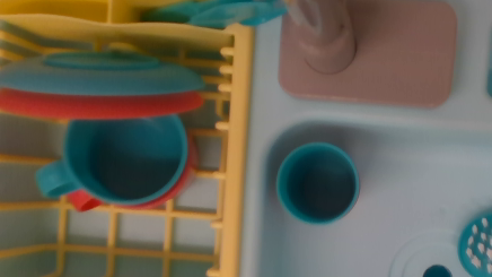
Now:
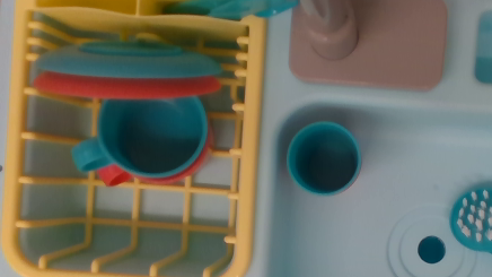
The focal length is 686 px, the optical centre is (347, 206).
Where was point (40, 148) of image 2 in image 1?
[2, 171]
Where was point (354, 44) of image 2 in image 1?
[352, 56]
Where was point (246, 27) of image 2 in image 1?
[231, 37]
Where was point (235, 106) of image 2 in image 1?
[219, 125]
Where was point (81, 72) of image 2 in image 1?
[41, 89]
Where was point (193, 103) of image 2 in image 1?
[172, 121]
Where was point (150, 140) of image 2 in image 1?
[126, 161]
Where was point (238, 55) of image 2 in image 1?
[222, 68]
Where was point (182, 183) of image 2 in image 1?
[163, 207]
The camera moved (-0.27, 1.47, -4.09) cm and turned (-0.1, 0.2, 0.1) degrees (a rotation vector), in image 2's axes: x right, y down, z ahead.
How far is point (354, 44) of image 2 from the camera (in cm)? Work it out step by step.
Match in image 1: (352, 56)
Lens distortion: small
With the camera's turn undone = (352, 56) rotated by (0.1, -0.2, -0.1) degrees = (349, 55)
Disparity in y = 55 − 44 = 11 px
Pixels from centre = 55 − 206 = -151 px
Depth = (focal length × move down − pixels from centre × move ahead) / disparity = (686 × 1.47 − (-151) × (-4.09)) / 11 = (1008.42 − 617.59) / 11 = 390.83 / 11 = 35.5 cm
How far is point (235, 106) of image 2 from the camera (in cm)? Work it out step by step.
Match in image 1: (219, 125)
Lens distortion: small
With the camera's turn undone = (219, 125) rotated by (0.1, -0.2, -0.1) degrees = (216, 124)
Disparity in x = 216 − 235 = -19 px
Pixels from centre = 216 − 347 = -131 px
Depth = (focal length × move right − pixels from centre × move ahead) / disparity = (686 × (-0.27) − (-131) × (-4.09)) / (-19) = (-185.22 − 535.79) / (-19) = -721.01 / (-19) = 37.9 cm
